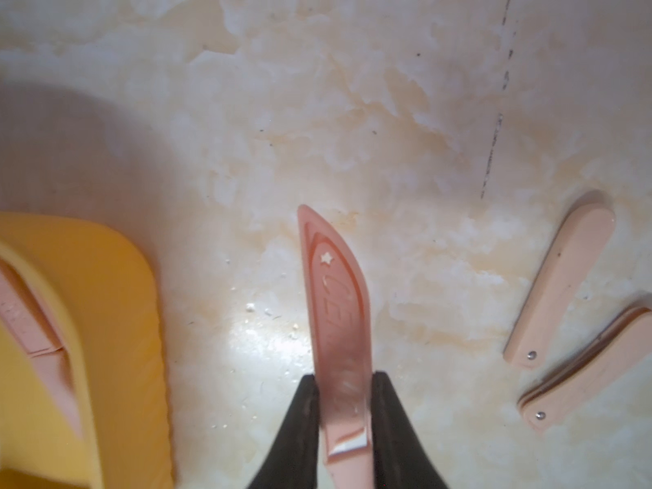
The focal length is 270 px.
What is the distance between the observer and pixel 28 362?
0.205 meters

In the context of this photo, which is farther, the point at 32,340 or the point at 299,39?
the point at 32,340

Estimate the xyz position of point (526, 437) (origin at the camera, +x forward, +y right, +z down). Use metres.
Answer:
(0.182, 0.138, 0.124)

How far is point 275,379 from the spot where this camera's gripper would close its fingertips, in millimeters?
109

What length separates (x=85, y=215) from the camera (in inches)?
7.01

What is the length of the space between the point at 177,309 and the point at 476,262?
0.192 metres

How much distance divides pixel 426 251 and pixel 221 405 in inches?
6.79

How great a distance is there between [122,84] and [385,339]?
209 mm

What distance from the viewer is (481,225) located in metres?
0.156

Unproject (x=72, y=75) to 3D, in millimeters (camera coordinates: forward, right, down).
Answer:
(161, -142, -89)

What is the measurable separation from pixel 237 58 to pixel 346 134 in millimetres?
70

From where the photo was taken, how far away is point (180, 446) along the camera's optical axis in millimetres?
209

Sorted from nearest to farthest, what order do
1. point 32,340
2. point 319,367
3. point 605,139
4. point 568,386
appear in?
point 319,367
point 605,139
point 568,386
point 32,340

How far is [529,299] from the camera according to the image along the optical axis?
16.2 cm

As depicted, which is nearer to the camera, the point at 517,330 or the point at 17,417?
the point at 517,330

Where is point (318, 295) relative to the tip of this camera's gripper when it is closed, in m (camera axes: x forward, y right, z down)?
(-0.005, -0.008, -0.034)

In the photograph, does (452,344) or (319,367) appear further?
(452,344)

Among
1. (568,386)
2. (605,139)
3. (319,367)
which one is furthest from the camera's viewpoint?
(568,386)

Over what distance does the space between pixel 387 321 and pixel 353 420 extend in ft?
0.288

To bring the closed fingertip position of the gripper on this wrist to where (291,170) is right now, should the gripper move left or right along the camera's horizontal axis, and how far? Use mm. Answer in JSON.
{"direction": "left", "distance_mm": 25}

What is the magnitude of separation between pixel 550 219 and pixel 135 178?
0.246 meters

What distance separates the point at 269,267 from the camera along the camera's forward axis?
0.174 m

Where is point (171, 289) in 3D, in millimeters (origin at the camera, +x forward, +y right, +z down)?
(183, -99, 27)

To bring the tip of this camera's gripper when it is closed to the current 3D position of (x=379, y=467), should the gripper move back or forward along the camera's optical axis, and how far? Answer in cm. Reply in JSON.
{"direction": "back", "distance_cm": 2.7}

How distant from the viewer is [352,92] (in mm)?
148

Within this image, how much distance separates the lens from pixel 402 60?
0.142m

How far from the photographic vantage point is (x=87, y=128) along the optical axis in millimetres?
166
